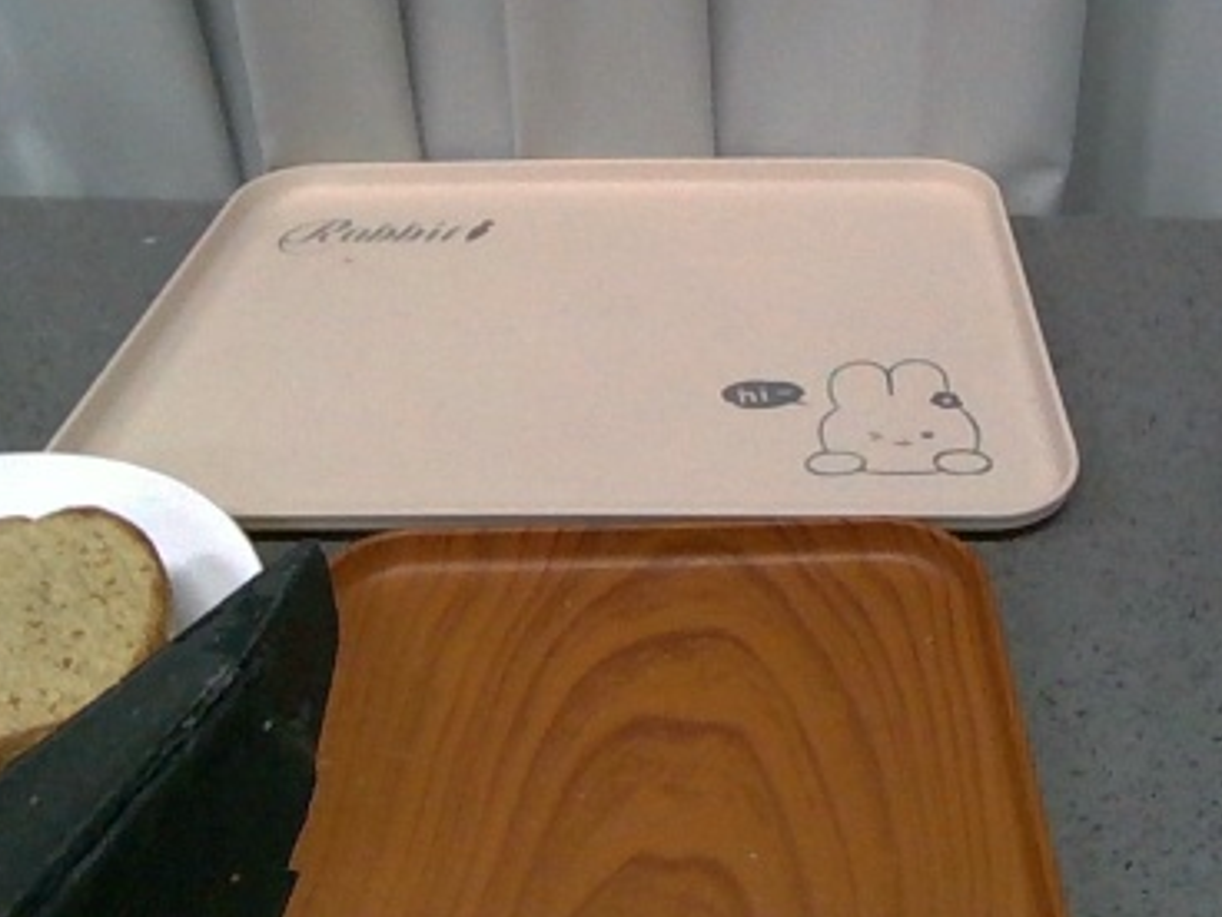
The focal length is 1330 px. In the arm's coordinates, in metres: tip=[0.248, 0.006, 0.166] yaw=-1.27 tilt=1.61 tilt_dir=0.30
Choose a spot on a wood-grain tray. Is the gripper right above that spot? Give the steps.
Wood-grain tray: at (642, 792)
Going straight down, the gripper lands: below the image
Offset right in the image ≈ -0.044 m
Offset up in the image ≈ 0.179 m
Image right, in the arm's axes = (cos(yaw), sin(yaw)) = (cos(-1.27), sin(-1.27)) = (0.296, -0.955)
Image up, in the arm's axes = (-sin(yaw), cos(yaw)) = (0.955, 0.296)
Move = offset right · image right + offset up · image up = -0.044 · (0.296, -0.955) + 0.179 · (0.955, 0.296) = (0.158, 0.095) m
Goal = tip + move = (0.248, 0.006) + (0.158, 0.095) = (0.406, 0.101) m
Distance to move = √(0.158² + 0.095²) = 0.184 m
Lined up (within 0.02 m)? 0.184 ≥ 0.02, so no
